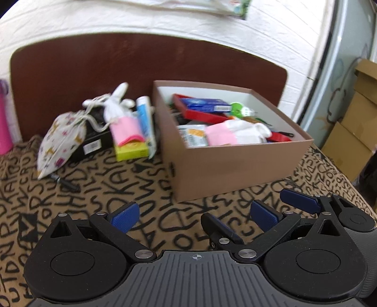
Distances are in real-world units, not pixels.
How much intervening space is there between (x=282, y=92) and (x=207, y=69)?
0.33m

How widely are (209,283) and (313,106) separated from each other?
0.97m

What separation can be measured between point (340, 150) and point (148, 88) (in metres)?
1.26

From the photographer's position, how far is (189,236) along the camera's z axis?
0.24 meters

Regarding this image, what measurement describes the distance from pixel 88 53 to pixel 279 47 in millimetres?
607

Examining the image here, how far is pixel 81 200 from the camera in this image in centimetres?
24.0

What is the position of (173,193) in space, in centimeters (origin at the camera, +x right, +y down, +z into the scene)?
(-3.9, 5.7, 30.0)

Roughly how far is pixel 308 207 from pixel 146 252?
0.18 m

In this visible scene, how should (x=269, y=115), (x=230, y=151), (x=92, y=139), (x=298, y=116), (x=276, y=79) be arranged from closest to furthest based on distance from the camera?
(x=230, y=151) → (x=92, y=139) → (x=269, y=115) → (x=276, y=79) → (x=298, y=116)

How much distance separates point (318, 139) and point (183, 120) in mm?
1092

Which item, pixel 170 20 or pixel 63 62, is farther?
pixel 170 20

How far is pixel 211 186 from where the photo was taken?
0.966 feet

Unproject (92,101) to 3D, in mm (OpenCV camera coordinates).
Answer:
(-217, -124, 311)

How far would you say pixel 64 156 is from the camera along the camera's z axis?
0.838ft

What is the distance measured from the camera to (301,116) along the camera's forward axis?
78.9 cm

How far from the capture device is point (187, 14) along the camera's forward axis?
332 mm

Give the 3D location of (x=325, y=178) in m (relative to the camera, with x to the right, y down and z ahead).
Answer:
(0.402, 0.056, 0.439)

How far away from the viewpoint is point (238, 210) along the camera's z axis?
0.30m

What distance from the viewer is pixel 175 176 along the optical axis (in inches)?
10.82

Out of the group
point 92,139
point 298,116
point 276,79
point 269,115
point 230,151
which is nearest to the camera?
point 230,151

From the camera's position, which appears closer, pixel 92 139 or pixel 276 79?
pixel 92 139

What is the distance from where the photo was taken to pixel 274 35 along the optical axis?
1.479ft

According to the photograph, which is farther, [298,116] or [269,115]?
[298,116]
